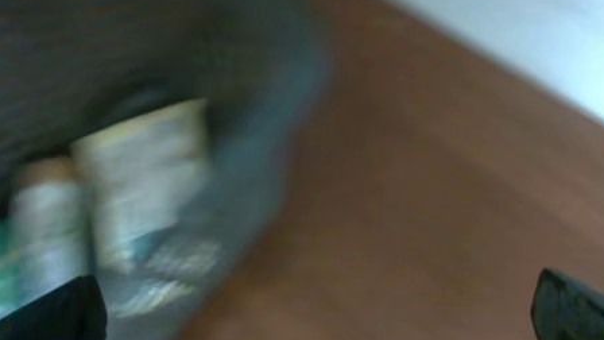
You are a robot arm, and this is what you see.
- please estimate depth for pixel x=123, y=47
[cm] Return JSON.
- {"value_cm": 46}
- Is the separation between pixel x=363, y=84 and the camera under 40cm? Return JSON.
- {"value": false}
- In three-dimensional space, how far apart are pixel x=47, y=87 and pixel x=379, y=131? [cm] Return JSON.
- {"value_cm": 36}
